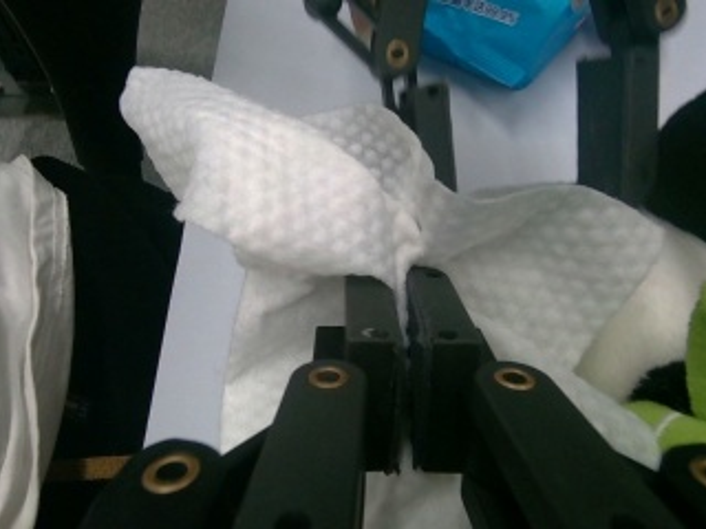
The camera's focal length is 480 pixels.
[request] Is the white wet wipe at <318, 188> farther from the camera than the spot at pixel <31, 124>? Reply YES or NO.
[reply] NO
